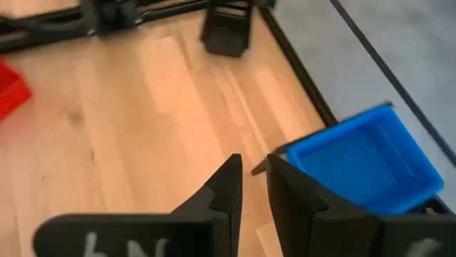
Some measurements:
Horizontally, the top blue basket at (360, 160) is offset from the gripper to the right.
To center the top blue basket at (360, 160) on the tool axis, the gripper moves 175mm to the right and 102mm down.
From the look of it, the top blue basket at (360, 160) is 324mm from the camera.
